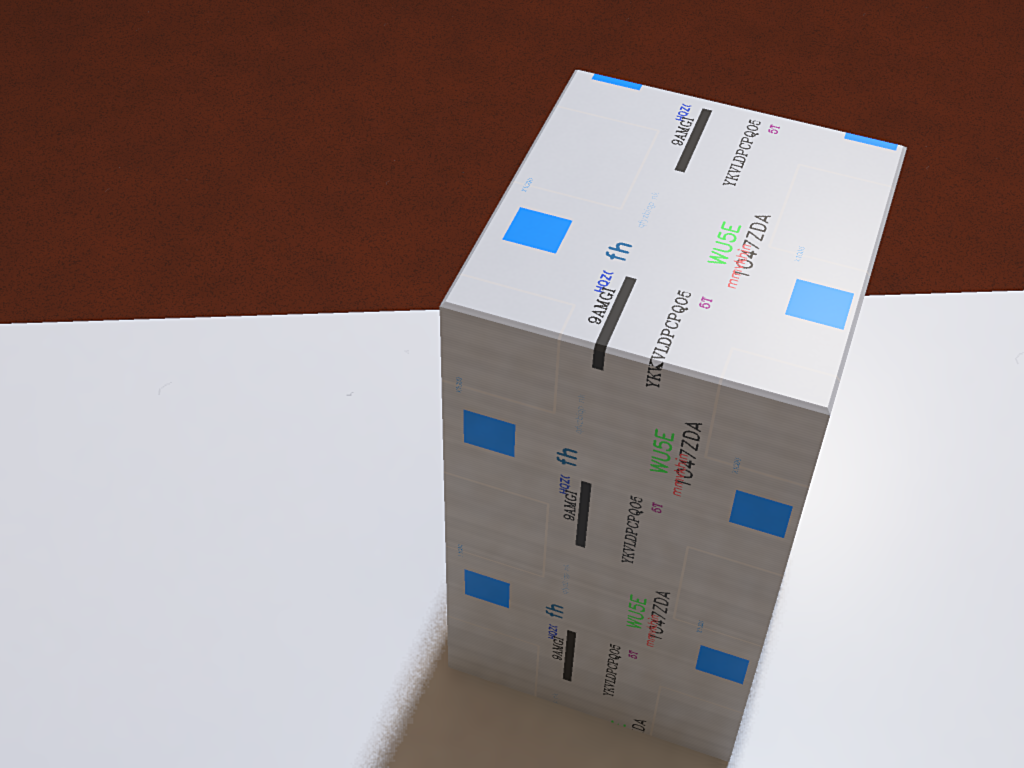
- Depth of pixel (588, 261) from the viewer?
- roughly 248 mm
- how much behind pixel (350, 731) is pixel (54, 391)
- roughly 67 mm
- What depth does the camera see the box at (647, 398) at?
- roughly 239 mm
